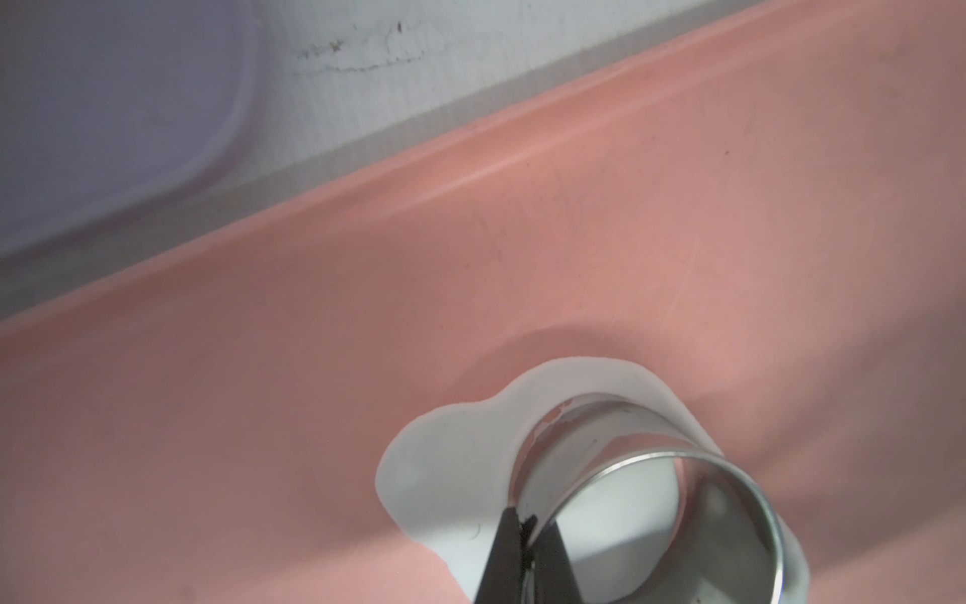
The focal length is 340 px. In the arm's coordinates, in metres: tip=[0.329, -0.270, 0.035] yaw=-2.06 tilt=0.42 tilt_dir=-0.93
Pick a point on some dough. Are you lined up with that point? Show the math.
Dough: pixel (445, 460)
Spot straight below the gripper: (493, 473)
Offset right in the picture: about -0.015 m
Offset up in the picture: about 0.005 m
Picture right, in the arm's axes = (cos(yaw), sin(yaw)) = (cos(-2.06), sin(-2.06)) = (-0.470, -0.883)
Picture up, in the arm's axes = (-sin(yaw), cos(yaw)) = (0.883, -0.470)
Move = offset right * picture right + offset up * picture up = -0.015 * (-0.470, -0.883) + 0.005 * (0.883, -0.470) = (0.011, 0.011) m
New position = tip + move = (0.329, -0.270) + (0.011, 0.011) = (0.340, -0.259) m
Distance to move = sqrt(0.011^2 + 0.011^2) = 0.016 m
Lined up (within 0.02 m)? 0.016 < 0.02, so yes
